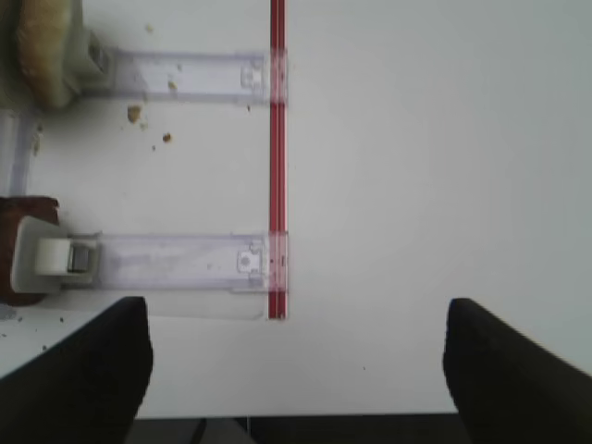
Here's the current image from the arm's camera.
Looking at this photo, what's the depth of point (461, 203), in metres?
0.304
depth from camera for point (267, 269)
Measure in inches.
11.2
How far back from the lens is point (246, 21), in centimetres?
32.5
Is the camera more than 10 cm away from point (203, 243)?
Yes.
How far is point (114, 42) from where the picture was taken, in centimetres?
31.5
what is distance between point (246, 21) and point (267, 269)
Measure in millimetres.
178
